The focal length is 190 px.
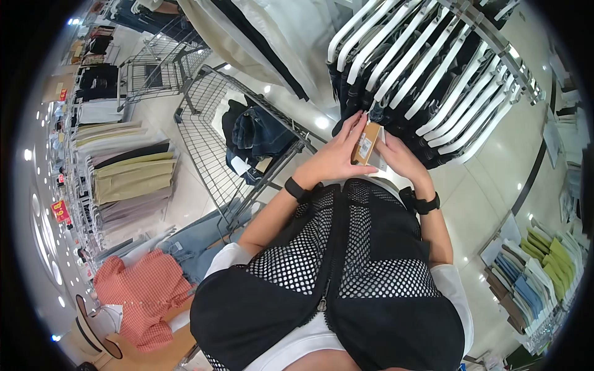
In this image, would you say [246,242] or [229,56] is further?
[229,56]

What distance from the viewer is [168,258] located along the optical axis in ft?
2.128

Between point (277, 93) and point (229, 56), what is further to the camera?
point (277, 93)

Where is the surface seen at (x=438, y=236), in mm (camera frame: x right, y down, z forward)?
(293, 98, 335)

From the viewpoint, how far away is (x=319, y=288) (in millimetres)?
204

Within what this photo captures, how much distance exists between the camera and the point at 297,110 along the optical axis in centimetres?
135.7

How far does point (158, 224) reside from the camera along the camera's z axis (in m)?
2.030

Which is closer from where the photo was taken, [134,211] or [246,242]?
[246,242]

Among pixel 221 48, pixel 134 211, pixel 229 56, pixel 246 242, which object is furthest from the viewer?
pixel 134 211

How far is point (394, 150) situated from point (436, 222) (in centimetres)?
18.1

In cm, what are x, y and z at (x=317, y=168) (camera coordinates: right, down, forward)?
(2.8, -5.0, 40.9)

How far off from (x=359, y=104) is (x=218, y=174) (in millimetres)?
775

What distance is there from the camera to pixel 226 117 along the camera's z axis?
0.994 m

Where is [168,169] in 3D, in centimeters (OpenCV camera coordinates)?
(-139.8, -23.1, 158.9)

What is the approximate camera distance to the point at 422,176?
0.327 metres

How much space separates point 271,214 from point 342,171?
17.9cm

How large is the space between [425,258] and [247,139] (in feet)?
2.501

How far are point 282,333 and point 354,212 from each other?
0.236m

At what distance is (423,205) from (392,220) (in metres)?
0.089

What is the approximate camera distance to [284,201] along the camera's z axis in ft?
1.372

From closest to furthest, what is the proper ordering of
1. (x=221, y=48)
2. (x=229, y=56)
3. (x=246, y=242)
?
(x=246, y=242)
(x=221, y=48)
(x=229, y=56)

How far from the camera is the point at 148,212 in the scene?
163.7cm

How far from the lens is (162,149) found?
1505mm
